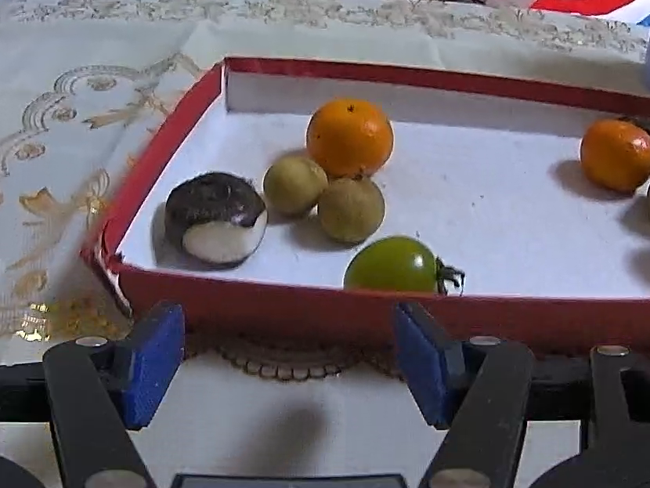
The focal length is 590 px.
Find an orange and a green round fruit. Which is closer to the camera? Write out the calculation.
Orange: at (348, 133), depth ≈ 28.0 cm
Green round fruit: at (392, 264), depth ≈ 19.4 cm
Compare the depths: 19.4 < 28.0
Closer to the camera: green round fruit
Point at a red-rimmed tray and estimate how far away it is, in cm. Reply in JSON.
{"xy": [483, 178], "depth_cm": 29.6}
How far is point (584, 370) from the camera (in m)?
0.091
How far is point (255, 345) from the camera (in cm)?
19.9
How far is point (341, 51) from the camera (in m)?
0.466
